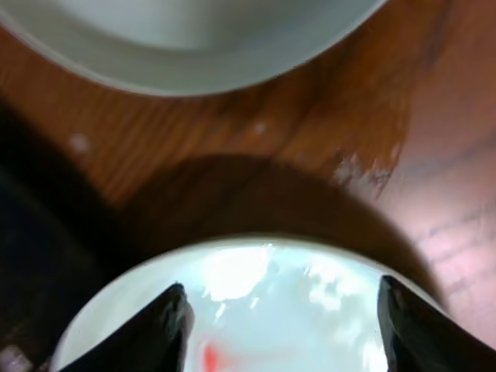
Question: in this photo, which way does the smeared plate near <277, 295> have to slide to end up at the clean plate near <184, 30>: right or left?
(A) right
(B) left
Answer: (B)

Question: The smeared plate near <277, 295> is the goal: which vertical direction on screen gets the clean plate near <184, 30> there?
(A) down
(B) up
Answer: (A)

